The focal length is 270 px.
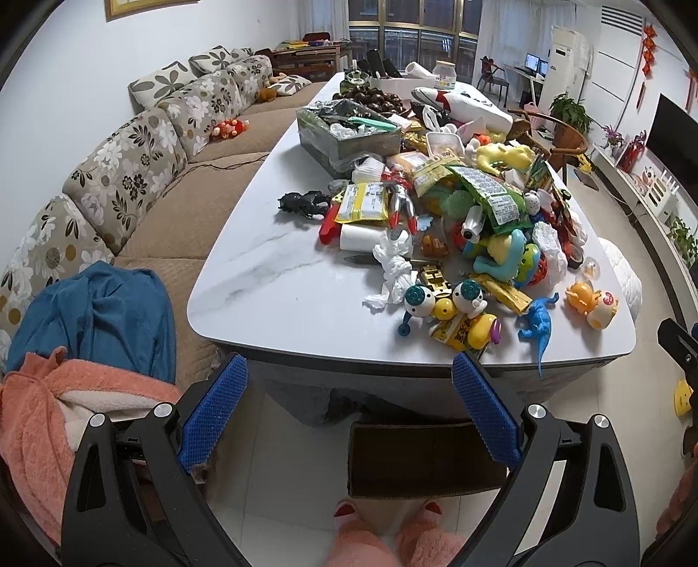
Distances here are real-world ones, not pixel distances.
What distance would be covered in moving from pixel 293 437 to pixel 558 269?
3.067ft

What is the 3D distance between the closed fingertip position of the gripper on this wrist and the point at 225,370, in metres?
0.061

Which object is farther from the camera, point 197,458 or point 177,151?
point 177,151

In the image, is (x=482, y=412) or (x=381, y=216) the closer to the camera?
(x=482, y=412)

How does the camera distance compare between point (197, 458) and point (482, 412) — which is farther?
point (482, 412)

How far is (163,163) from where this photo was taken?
1.107m

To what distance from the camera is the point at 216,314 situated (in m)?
0.333

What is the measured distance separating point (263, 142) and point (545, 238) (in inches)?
59.76

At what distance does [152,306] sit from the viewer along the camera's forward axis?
631mm

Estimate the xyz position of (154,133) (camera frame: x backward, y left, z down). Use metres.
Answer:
(-0.973, 1.042, -0.799)

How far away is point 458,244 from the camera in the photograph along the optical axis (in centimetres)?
34.9

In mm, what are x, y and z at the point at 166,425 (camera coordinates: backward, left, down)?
(-60, 57, 44)

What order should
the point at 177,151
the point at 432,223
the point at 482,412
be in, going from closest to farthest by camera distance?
the point at 482,412 → the point at 432,223 → the point at 177,151

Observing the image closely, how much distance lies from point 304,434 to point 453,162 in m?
0.933

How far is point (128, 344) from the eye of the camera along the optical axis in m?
0.505

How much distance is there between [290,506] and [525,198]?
3.557 ft

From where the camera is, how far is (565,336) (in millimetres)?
291

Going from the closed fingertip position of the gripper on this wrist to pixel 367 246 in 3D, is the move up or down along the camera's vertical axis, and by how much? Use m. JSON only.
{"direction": "up", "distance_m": 0.085}

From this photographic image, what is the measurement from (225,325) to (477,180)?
375 mm

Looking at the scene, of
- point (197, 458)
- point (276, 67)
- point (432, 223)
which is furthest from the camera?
point (276, 67)

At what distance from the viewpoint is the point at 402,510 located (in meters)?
0.685

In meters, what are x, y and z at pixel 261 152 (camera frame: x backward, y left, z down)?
(-1.286, 0.483, -0.717)

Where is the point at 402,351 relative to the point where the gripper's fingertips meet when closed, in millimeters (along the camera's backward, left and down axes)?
(-170, -61, 44)

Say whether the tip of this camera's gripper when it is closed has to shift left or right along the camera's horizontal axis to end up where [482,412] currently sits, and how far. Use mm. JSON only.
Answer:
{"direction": "right", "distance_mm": 49}

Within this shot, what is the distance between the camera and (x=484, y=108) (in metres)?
0.525

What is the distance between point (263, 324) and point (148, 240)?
1.042 meters

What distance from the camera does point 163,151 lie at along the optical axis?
1078mm
